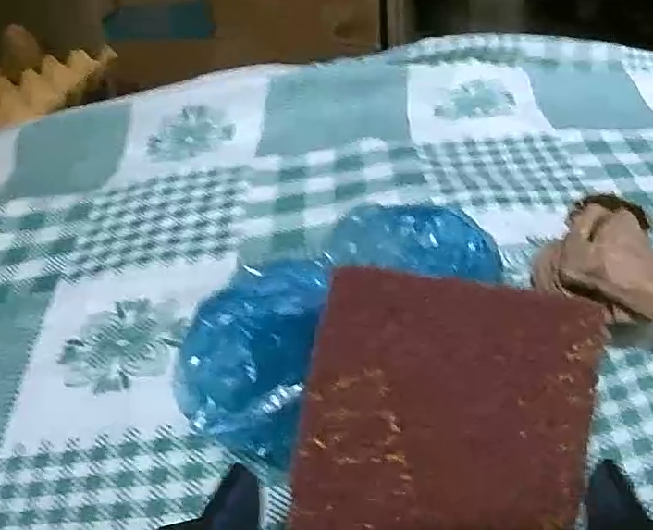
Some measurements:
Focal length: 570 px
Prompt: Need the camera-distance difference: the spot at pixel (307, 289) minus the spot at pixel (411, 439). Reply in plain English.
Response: Taking the spot at pixel (411, 439) as the reference, the spot at pixel (307, 289) is farther away by 29 millimeters.

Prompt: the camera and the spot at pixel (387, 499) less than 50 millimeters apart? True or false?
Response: False.

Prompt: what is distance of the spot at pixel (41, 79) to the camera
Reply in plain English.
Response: Measured from the camera, the spot at pixel (41, 79) is 603 millimeters away.

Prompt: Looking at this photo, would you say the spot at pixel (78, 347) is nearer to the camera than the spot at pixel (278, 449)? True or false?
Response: False.

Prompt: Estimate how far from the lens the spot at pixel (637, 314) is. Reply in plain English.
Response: In this image, the depth of the spot at pixel (637, 314) is roughly 151 millimeters.

